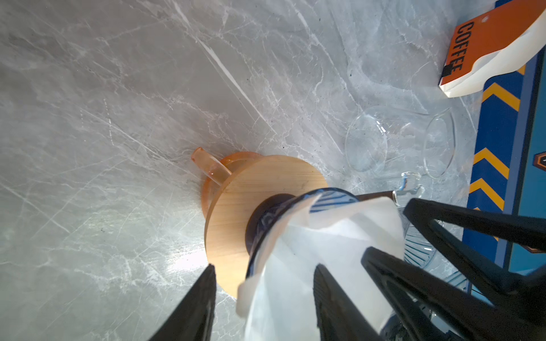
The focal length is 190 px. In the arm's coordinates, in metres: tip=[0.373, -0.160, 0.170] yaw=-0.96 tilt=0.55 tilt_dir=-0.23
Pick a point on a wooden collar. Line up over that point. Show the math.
Wooden collar: pixel (250, 201)
Spot straight below the gripper: (233, 231)
Gap right in the image ~ 0.014 m
Gap up in the image ~ 0.020 m
Image right, in the arm's axes = (cos(yaw), sin(yaw)) = (cos(-0.96), sin(-0.96)) = (0.574, -0.819)
Image up, in the arm's axes = (-sin(yaw), cos(yaw)) = (0.819, 0.574)
Move = gap right * image right + gap up * image up = 0.014 * (0.574, -0.819) + 0.020 * (0.819, 0.574) = (0.024, 0.000) m
Goal = tip + move = (0.373, -0.160) + (0.024, 0.000) = (0.397, -0.160) m
Length of the move = sqrt(0.024**2 + 0.000**2) = 0.024 m
Lined up before the move (within 0.02 m)? 0.024 >= 0.02, so no
